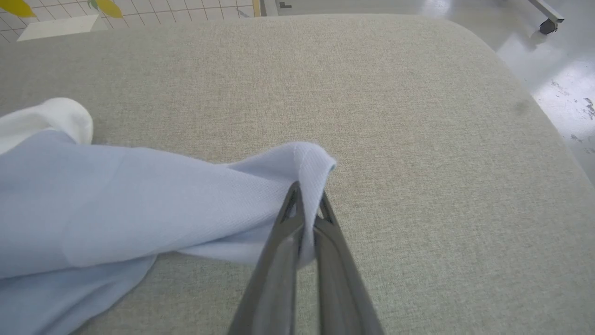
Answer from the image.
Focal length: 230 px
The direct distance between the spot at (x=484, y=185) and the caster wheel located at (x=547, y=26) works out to 51 inches.
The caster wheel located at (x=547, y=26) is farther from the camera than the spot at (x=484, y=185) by 28 inches.
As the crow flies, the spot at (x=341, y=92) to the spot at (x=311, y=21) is 5 inches.
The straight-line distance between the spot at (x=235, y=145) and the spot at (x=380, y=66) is 7 inches.
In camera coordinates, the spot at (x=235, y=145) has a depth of 7 inches.
